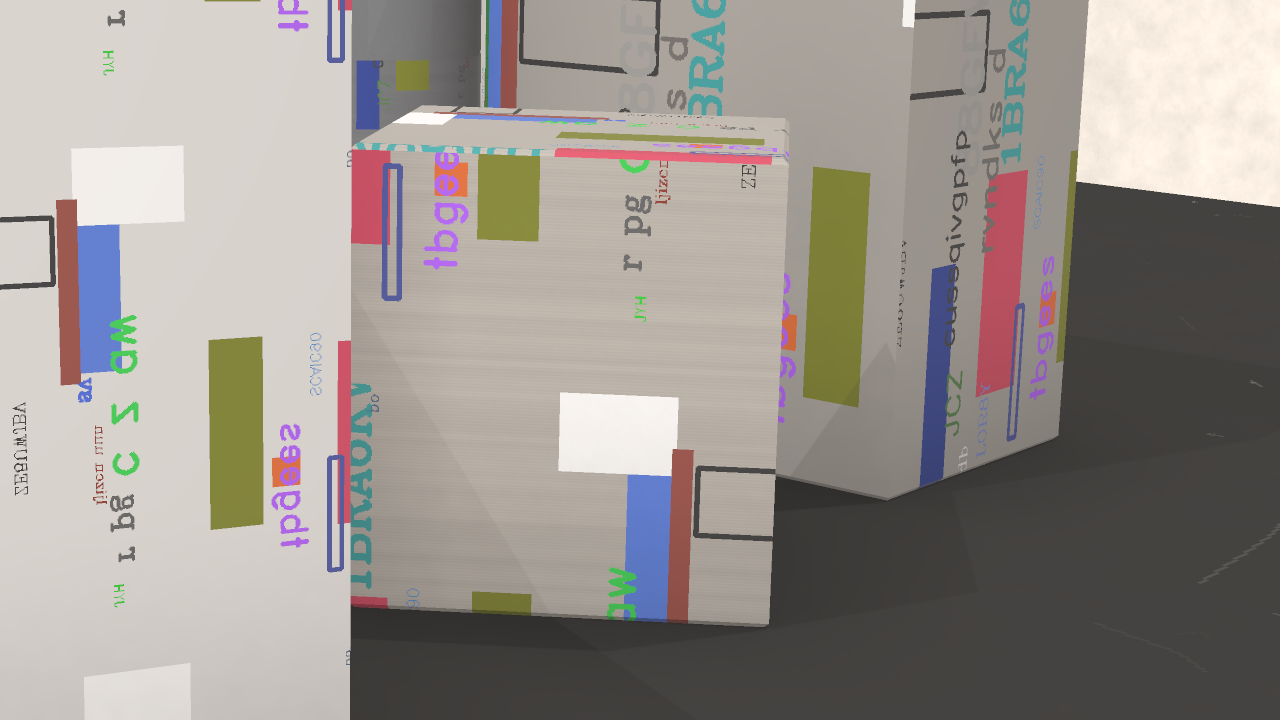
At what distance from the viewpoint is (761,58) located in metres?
0.417

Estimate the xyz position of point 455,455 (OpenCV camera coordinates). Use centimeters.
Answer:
(-2.8, 1.4, 33.8)

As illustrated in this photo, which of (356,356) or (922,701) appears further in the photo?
(356,356)

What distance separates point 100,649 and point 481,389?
0.313ft

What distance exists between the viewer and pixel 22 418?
243 millimetres

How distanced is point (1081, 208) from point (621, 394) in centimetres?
51.3

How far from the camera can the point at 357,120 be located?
0.446m

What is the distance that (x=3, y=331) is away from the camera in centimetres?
24.0

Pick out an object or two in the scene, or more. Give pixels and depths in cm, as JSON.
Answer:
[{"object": "box", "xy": [567, 363], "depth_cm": 33.4}]

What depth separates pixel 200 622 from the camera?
257 mm

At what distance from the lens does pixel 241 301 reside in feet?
0.827

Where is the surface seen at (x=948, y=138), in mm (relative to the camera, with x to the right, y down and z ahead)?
(57, -41, 411)

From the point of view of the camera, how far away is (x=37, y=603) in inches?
9.76

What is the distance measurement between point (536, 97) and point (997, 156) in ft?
0.308

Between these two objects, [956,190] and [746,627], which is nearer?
[746,627]

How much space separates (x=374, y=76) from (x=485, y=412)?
0.130 m

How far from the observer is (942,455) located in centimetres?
42.7

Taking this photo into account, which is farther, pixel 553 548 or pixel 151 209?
pixel 553 548
